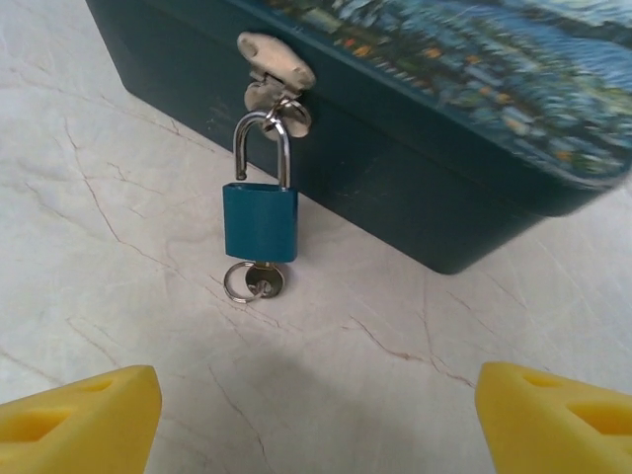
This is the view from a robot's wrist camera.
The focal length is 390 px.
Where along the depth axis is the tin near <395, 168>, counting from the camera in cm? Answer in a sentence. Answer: The distance from the camera to the tin near <395, 168> comes out to 11 centimeters.
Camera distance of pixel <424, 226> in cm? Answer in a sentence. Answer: The camera sees pixel <424, 226> at a depth of 13 centimeters.
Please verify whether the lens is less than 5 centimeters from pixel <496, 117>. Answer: no
